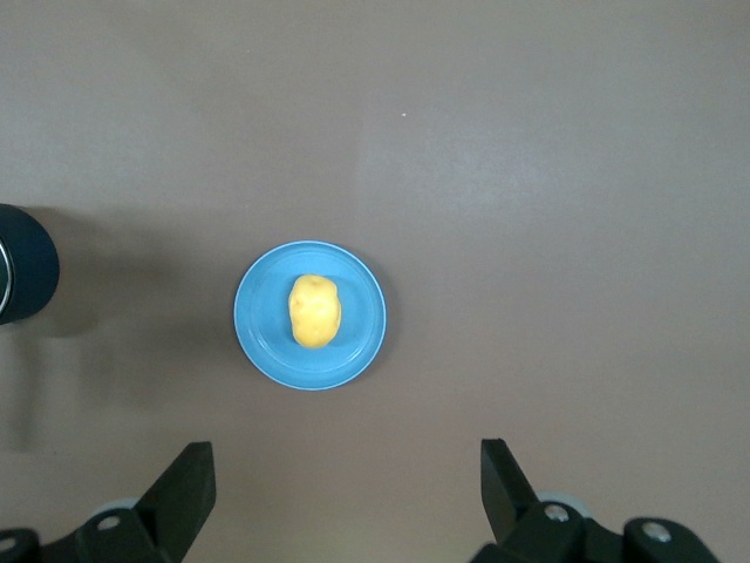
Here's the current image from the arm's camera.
between the yellow potato and the plate at [295, 366], the smaller one irl is the yellow potato.
Measured along the camera's axes, the move that sends the plate at [295, 366] to where the yellow potato at [313, 298] is comes to 32 mm right, 94 mm up and 61 mm back.
